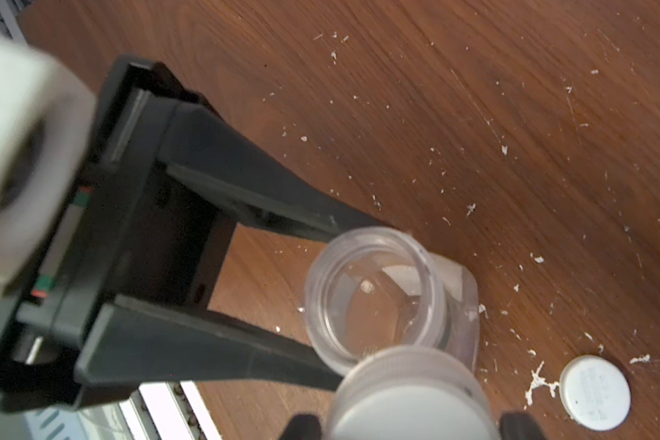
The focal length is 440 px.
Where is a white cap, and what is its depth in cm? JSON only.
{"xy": [592, 382], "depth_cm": 27.9}
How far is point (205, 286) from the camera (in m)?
0.182
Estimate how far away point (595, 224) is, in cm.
31.7
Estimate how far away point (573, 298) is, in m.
0.306
